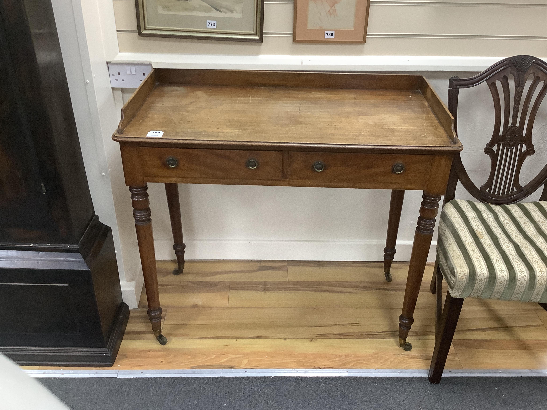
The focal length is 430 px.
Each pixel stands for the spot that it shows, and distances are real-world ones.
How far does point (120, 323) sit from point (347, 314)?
36.9 inches

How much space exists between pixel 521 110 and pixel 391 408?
3.79 feet

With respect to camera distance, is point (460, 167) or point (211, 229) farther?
point (211, 229)

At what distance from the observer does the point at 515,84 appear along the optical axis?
1543 mm

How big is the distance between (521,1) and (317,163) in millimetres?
1020

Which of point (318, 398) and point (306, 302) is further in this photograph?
point (306, 302)

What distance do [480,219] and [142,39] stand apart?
4.57 feet

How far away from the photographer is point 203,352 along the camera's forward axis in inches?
66.2

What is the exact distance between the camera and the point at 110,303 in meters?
1.67

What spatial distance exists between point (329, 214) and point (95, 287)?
41.0 inches

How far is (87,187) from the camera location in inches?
60.8

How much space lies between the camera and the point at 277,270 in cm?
210

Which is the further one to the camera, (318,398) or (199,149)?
(318,398)

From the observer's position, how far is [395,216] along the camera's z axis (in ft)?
6.18

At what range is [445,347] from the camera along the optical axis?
1494 millimetres

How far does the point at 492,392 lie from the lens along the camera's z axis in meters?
1.55

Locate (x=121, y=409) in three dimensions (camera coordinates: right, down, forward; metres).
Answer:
(-0.51, 0.69, 1.47)

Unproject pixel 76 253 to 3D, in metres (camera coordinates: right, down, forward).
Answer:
(-0.66, 0.16, 1.46)

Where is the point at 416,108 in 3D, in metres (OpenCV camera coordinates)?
(0.48, -0.32, 1.46)

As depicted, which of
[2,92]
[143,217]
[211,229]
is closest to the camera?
[2,92]

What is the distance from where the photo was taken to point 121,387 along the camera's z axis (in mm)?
1543

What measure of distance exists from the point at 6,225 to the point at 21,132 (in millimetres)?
340

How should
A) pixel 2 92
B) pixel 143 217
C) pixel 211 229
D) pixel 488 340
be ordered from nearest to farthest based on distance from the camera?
pixel 2 92, pixel 143 217, pixel 488 340, pixel 211 229
